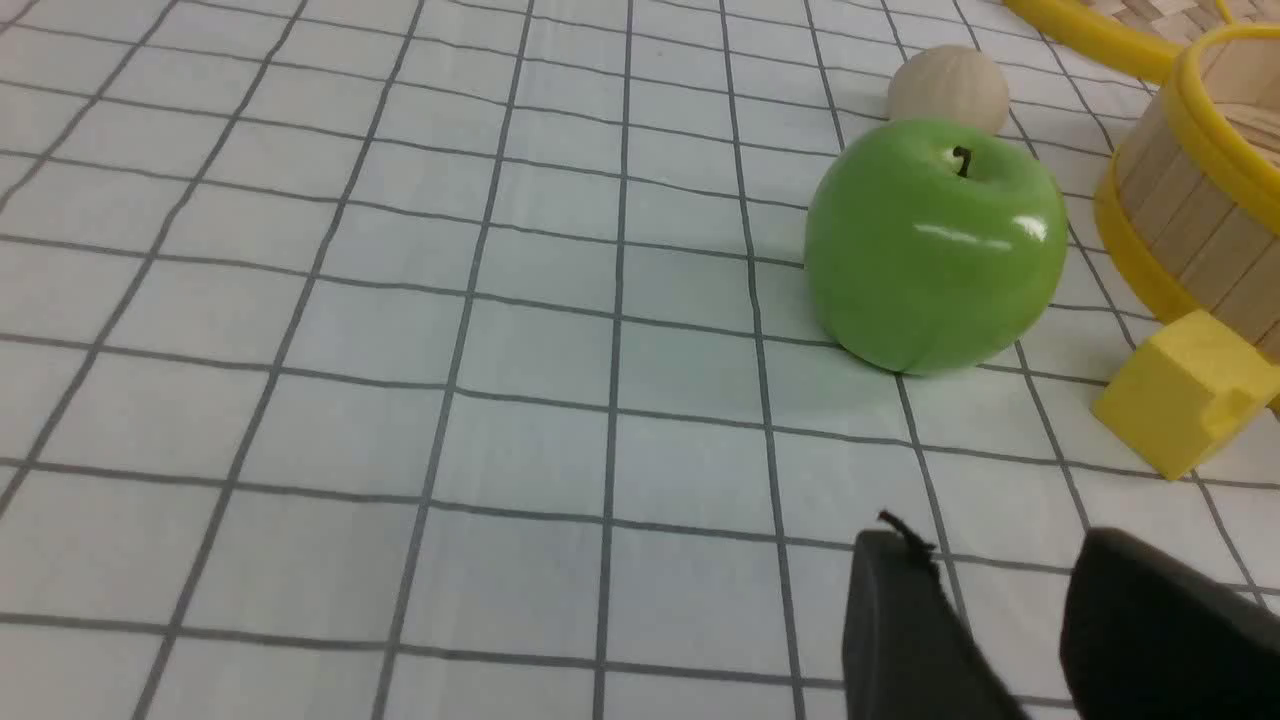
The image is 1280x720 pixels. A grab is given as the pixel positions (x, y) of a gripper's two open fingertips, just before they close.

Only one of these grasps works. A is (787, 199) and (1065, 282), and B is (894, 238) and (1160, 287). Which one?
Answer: A

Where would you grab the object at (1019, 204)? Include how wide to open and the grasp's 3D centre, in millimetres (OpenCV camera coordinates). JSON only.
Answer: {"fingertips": [[797, 191], [1063, 314]], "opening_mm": 87, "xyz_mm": [86, -37, 277]}

